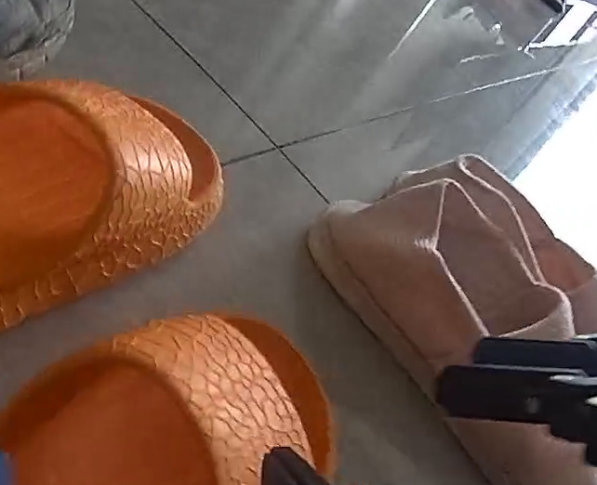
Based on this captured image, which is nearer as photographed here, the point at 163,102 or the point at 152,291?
the point at 152,291

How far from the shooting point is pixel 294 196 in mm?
407

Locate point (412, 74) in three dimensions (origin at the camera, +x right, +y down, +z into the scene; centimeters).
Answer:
(11.3, -16.0, 65.2)

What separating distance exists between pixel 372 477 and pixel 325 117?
27.0cm

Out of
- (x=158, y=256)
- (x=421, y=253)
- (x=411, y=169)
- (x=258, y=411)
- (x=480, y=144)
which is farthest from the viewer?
(x=480, y=144)

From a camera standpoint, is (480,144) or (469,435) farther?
(480,144)

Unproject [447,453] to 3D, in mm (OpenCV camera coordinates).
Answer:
(81, 107, 347)

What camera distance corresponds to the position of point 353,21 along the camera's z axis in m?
0.665

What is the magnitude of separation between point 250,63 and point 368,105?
0.360 ft

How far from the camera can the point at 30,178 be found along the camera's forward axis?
243mm

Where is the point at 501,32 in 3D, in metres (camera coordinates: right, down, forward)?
(0.326, -0.325, 1.019)

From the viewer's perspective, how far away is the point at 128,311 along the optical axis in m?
0.286

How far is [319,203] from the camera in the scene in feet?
1.371

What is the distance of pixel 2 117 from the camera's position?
249mm

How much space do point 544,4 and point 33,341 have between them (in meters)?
1.575

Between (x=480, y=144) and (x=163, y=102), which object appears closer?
(x=163, y=102)

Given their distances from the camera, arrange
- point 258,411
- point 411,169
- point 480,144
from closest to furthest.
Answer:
1. point 258,411
2. point 411,169
3. point 480,144

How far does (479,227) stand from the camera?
0.426 metres

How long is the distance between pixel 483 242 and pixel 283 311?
156mm

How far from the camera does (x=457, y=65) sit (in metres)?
0.763

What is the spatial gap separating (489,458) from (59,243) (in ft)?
0.826

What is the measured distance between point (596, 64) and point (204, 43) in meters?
1.217

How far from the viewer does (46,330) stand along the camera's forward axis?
257mm
